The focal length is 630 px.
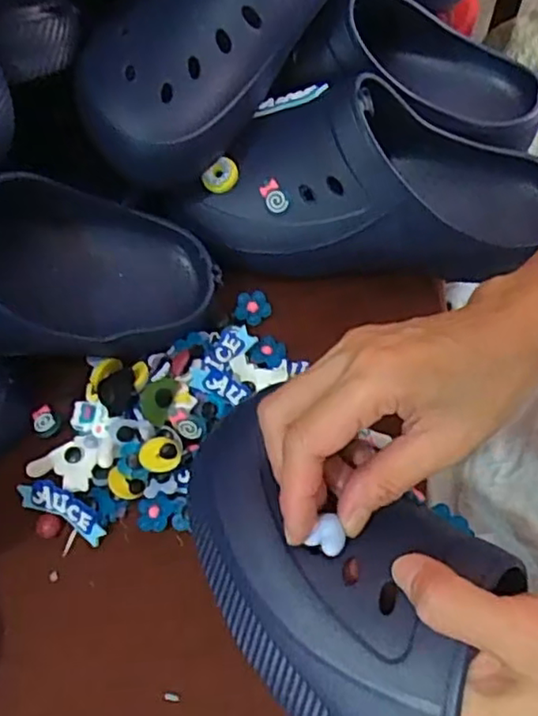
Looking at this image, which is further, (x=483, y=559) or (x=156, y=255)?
(x=156, y=255)

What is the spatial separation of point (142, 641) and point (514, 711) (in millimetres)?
216

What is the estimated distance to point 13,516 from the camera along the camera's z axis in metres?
0.405

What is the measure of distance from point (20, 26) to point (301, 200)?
196 mm

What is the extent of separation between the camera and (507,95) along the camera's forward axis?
476 mm

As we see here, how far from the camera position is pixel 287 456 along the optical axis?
252mm

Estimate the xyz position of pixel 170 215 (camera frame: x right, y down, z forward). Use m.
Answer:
(-0.067, -0.096, 0.424)

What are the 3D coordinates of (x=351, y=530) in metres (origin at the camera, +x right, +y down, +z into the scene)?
(0.035, 0.073, 0.269)

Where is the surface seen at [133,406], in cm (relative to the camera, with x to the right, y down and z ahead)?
(-8.5, 3.0, 39.7)

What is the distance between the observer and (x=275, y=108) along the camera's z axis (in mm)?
426

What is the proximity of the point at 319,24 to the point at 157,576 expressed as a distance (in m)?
0.374

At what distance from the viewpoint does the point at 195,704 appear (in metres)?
0.359

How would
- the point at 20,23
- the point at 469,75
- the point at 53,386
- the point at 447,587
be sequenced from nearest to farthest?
the point at 447,587 < the point at 20,23 < the point at 53,386 < the point at 469,75

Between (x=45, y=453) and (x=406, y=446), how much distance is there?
0.251m

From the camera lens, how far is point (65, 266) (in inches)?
15.94

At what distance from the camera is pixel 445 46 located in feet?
1.619

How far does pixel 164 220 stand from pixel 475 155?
0.727ft

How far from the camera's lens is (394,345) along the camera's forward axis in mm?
252

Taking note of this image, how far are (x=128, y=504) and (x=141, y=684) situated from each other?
100 mm

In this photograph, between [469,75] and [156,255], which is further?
[469,75]

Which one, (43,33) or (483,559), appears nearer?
(483,559)

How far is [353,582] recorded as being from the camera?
26.0 centimetres

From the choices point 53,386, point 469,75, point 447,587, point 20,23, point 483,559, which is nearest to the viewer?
point 447,587
